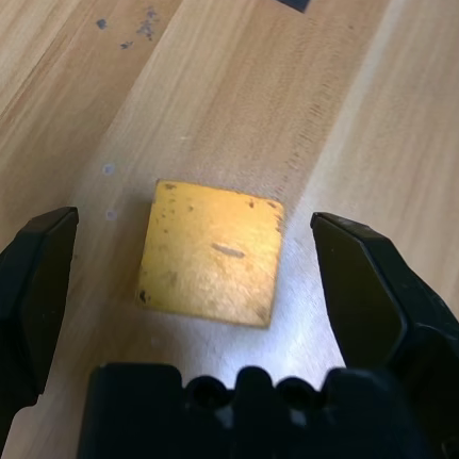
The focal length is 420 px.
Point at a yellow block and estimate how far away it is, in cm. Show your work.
Position in the image: (212, 252)
Opposite edges: (145, 241), (278, 265)
Size in pixels = sqrt((278 - 145)**2 + (265 - 241)**2) = 135 px
Physical size ~ 3.8 cm
Depth = focal length * physical size / size in pixels = 420 * 3.8 / 135 = 11.8 cm
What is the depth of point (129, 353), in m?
0.150
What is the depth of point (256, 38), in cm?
17.6
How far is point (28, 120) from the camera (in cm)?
16.5
